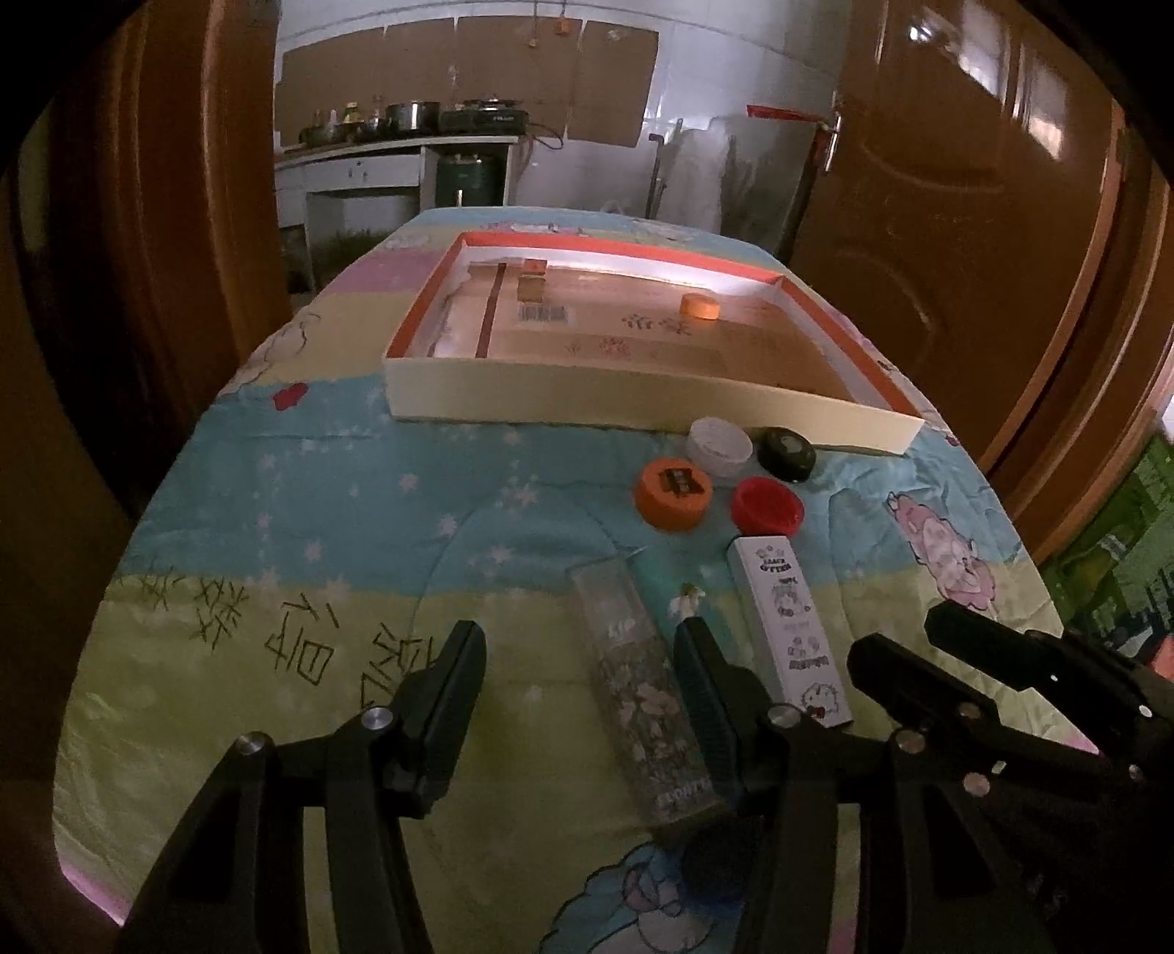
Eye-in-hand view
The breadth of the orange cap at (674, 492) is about 0.028 m.
